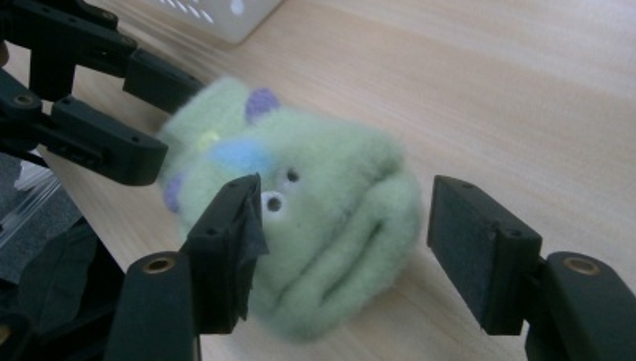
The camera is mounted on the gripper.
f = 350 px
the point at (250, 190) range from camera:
3.4 inches
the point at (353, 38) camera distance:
7.7 inches
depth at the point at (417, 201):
4.0 inches
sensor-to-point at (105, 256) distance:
11.0 inches
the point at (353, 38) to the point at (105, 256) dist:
10.0 inches
